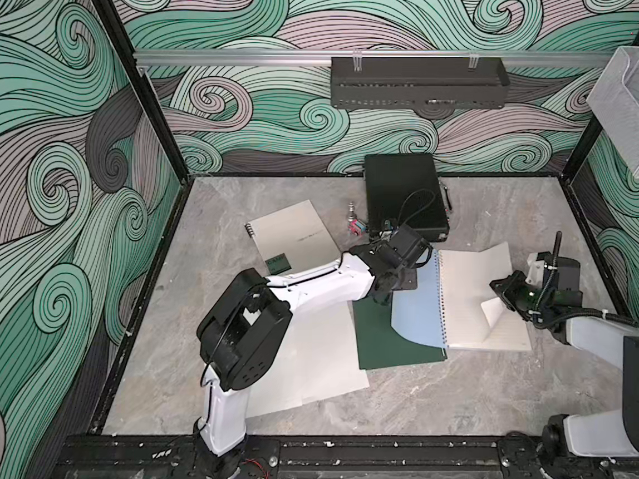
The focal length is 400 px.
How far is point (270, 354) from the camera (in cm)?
50.4
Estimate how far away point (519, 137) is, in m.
1.179
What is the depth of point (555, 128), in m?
1.176
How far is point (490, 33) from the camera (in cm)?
94.5
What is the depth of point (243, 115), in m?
1.126
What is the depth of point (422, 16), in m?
0.917
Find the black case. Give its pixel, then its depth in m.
(393, 181), 1.166 m
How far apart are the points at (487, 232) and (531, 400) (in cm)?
42.5
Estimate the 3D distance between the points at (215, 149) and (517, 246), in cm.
91.5
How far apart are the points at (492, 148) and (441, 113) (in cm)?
21.9
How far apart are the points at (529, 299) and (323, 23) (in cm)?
74.5
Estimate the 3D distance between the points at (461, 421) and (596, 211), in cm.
71.7
